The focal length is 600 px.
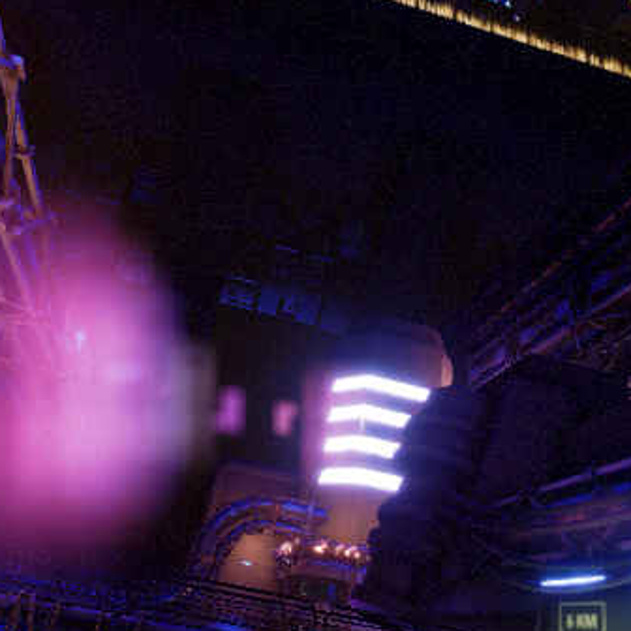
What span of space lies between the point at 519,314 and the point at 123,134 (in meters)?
53.0

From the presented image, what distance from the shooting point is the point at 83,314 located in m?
55.0

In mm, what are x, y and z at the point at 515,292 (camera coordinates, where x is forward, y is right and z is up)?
(51292, 15952, 1439)

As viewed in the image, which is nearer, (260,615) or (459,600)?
(459,600)

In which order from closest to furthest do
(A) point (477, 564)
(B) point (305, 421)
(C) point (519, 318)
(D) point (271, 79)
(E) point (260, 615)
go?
(A) point (477, 564), (E) point (260, 615), (C) point (519, 318), (B) point (305, 421), (D) point (271, 79)

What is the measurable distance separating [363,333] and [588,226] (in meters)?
17.4

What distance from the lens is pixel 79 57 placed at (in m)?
69.2

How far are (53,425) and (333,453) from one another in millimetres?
22628

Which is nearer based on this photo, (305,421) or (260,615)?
(260,615)

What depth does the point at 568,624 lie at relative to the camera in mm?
13179

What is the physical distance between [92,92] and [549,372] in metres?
66.9

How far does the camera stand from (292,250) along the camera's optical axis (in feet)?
248

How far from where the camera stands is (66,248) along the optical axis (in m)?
72.4

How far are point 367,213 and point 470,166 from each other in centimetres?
1327

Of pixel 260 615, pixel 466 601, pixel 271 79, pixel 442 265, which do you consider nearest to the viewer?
pixel 466 601

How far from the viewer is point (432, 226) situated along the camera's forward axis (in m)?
75.0

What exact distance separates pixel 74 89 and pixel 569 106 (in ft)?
183

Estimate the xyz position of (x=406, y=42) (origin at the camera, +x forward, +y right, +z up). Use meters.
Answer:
(71.00, 9.25, 28.23)

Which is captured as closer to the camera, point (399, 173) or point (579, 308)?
point (579, 308)

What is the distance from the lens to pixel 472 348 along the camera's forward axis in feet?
194

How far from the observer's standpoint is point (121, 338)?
244 ft

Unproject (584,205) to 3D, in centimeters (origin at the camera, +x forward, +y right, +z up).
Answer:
(4393, 1782, 687)

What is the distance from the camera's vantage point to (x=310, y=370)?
79.5 m
